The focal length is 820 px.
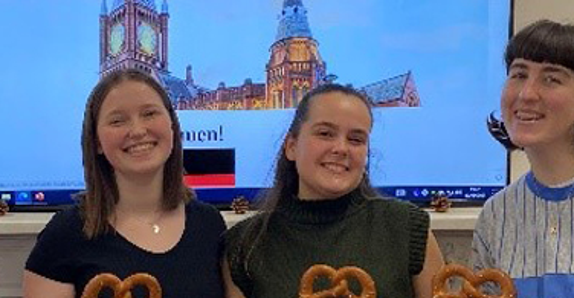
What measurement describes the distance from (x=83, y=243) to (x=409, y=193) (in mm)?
1357

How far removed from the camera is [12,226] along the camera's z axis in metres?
2.62

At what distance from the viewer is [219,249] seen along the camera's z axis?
189cm

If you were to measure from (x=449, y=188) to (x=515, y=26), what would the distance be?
1.98ft

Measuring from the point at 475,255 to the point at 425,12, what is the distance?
1095mm

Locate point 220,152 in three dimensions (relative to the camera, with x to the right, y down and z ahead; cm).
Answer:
(-23, 1, 277)

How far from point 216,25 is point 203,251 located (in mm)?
1095

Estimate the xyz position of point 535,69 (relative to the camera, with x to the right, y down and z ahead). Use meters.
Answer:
(0.52, -0.17, 1.80)

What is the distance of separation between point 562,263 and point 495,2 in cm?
130

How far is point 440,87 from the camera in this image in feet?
9.24

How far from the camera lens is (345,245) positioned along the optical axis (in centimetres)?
184

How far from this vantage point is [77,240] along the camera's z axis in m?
1.80

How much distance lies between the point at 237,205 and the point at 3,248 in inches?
32.6

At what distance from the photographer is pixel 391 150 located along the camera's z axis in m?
2.82

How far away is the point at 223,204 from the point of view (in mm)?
2774

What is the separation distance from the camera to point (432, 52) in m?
2.81

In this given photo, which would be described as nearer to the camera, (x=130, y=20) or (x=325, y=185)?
(x=325, y=185)

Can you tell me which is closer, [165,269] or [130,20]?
[165,269]

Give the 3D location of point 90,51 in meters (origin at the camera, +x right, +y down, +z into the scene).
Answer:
(-0.66, -0.33, 2.71)

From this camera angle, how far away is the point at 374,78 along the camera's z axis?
280 centimetres

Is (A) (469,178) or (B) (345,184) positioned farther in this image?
(A) (469,178)
